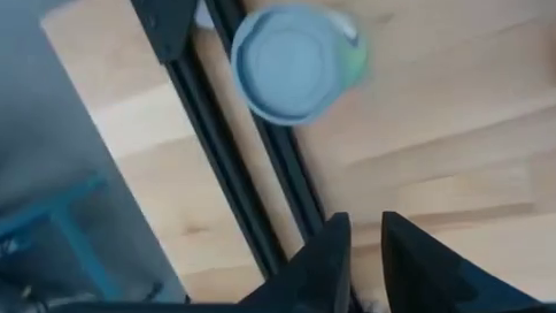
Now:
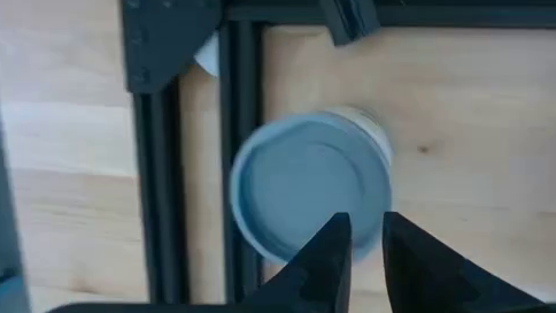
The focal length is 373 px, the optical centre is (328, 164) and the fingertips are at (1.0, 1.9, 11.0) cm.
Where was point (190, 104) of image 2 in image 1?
[208, 60]
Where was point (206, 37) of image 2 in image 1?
[195, 1]
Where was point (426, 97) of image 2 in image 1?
out of view
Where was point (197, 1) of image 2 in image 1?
out of view
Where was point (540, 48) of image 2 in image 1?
out of view
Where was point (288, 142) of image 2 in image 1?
[260, 36]
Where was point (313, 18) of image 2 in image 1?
out of view
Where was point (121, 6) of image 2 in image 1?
[133, 6]
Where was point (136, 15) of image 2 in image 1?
[144, 6]
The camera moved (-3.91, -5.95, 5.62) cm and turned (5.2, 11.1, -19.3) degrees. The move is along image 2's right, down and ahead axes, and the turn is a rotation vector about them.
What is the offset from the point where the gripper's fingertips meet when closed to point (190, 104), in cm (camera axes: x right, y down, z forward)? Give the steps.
Match in image 1: (208, 60)
Lens distortion: small
Without the rotation = (208, 60) rotated by (-5.2, -11.1, 19.3) degrees = (167, 41)
Parallax in y = 41 - 104 = -63 px
Pixels from centre = 41 - 164 = -123 px
Depth = (focal length * move down - pixels from centre * move ahead) / parallax = (373 * (-5.95) - (-123) * 5.62) / (-63) = (-2219.35 - (-691.26)) / (-63) = -1528.09 / (-63) = 24.3 cm
Right of the camera = (x - centre x) * depth / focal length = (190 - 328) * 24.3 / 373 = -9.0 cm
Down from the camera = (y - centre y) * depth / focal length = (104 - 164) * 24.3 / 373 = -3.9 cm
Offset = (right, down, depth) - fingertips = (-9.0, -3.9, 24.3) - (1.0, 1.9, 11.0) = (-10.0, -5.8, 13.3) cm
Between the fingers? no
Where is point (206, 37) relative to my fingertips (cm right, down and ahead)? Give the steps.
Match in image 1: (195, 1)
Lens distortion: small
Without the rotation = (195, 1) rotated by (-5.2, -11.1, 19.3) degrees = (176, -19)
Parallax in y = -19 - 37 = -56 px
Pixels from centre = -19 - 164 = -183 px
Depth = (focal length * move down - pixels from centre * move ahead) / parallax = (373 * (-5.95) - (-183) * 5.62) / (-56) = (-2219.35 - (-1028.46)) / (-56) = -1190.89 / (-56) = 21.3 cm
Right of the camera = (x - centre x) * depth / focal length = (206 - 328) * 21.3 / 373 = -7.0 cm
Down from the camera = (y - centre y) * depth / focal length = (37 - 164) * 21.3 / 373 = -7.3 cm
Offset = (right, down, depth) - fingertips = (-7.0, -7.3, 21.3) - (1.0, 1.9, 11.0) = (-8.0, -9.2, 10.3) cm
Between the fingers? no
